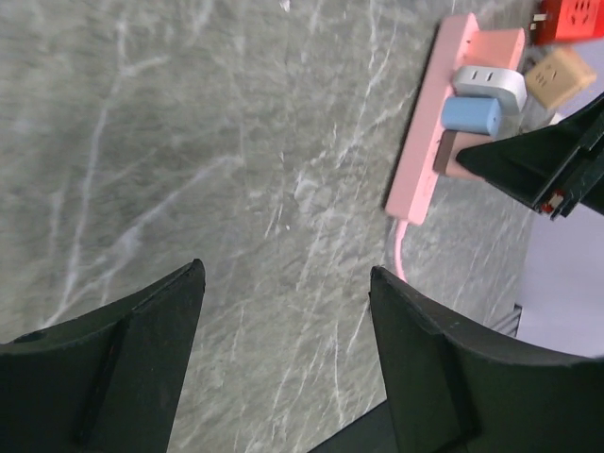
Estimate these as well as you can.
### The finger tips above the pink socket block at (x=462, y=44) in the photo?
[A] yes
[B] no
B

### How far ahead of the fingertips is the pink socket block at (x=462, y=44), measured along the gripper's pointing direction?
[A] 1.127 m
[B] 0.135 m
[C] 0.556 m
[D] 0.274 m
D

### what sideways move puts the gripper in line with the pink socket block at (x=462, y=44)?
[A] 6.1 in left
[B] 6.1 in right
B

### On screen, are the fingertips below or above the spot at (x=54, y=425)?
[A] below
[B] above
B

